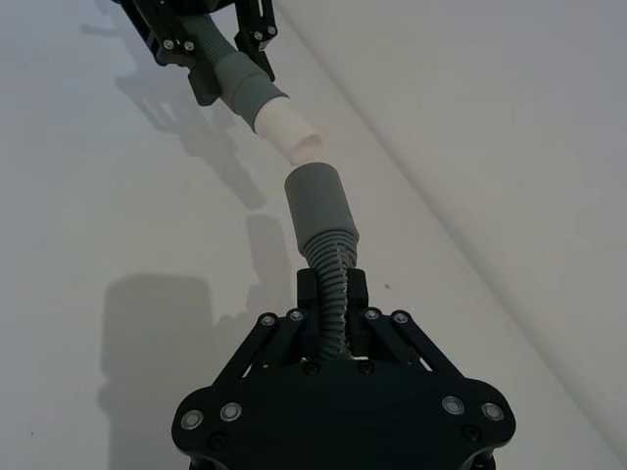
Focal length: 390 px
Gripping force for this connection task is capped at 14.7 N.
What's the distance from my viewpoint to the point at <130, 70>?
I'd say 35.2 centimetres.
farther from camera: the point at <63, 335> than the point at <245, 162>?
no
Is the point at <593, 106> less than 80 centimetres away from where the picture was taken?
yes
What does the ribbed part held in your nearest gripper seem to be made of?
It seems to be made of flexible plastic or rubber.
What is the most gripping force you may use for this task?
14.7 N
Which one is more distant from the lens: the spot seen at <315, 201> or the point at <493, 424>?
That's the spot seen at <315, 201>.
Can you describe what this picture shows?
Two black robotic grippers hold grey tube pieces with their ends facing each other, one with a white tip, in front of a plain pale background.
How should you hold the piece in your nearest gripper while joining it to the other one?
Firmly, without crushing it, ends aligned.
